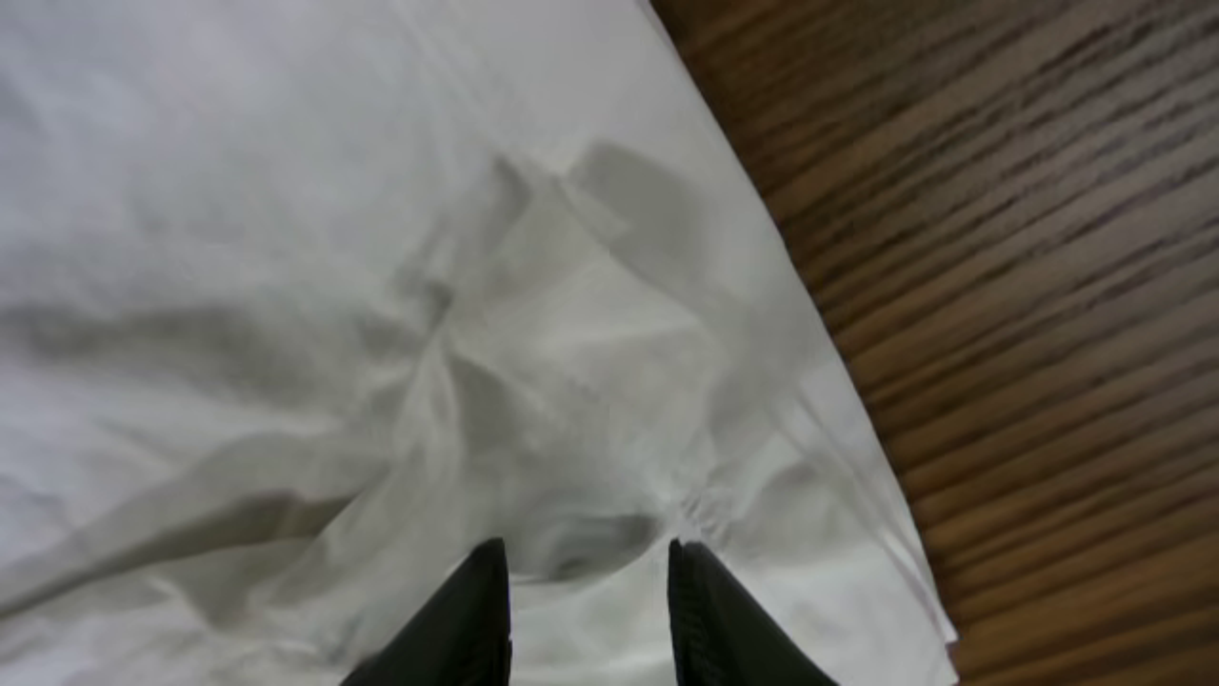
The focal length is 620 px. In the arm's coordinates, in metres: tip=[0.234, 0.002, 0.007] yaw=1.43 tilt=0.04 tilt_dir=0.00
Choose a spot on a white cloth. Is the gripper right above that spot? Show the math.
White cloth: pixel (412, 322)
Spot straight below the gripper: (602, 497)
Offset right in the image ≈ -0.030 m
Offset up in the image ≈ 0.032 m
Image right, in the arm's axes = (cos(yaw), sin(yaw)) = (cos(1.43), sin(1.43)) = (0.140, 0.990)
Image up, in the arm's axes = (-sin(yaw), cos(yaw)) = (-0.990, 0.140)
Move = offset right * image right + offset up * image up = -0.030 * (0.140, 0.990) + 0.032 * (-0.990, 0.140) = (-0.036, -0.025) m
Goal = tip + move = (0.234, 0.002) + (-0.036, -0.025) = (0.198, -0.023) m
Length of the move = sqrt((-0.036)^2 + (-0.025)^2) = 0.044 m
Lined up (within 0.02 m)? 0.044 >= 0.02, so no
